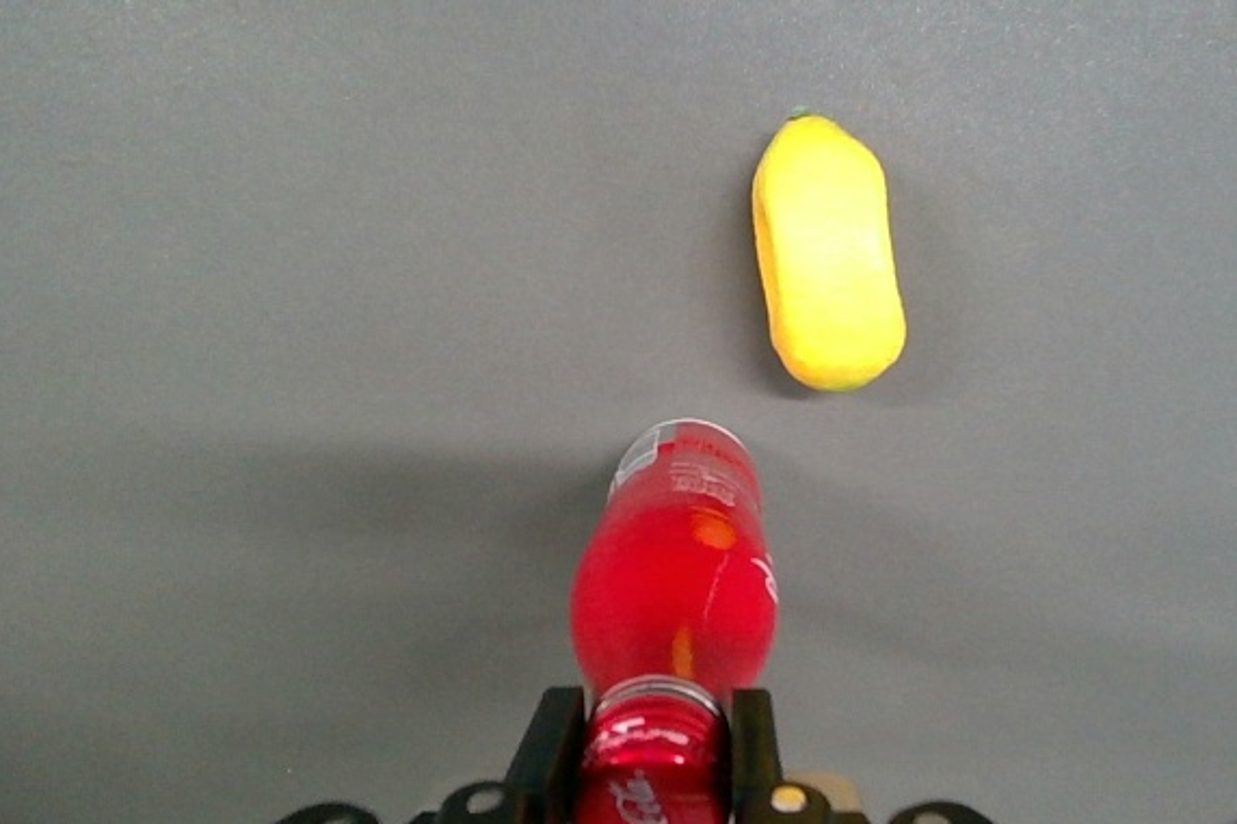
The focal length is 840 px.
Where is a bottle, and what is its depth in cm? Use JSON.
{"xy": [675, 595], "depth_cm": 17.4}
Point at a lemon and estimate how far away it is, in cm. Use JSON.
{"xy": [820, 200], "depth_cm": 24.3}
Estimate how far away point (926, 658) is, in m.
0.327
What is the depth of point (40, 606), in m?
0.320
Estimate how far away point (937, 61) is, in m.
0.276
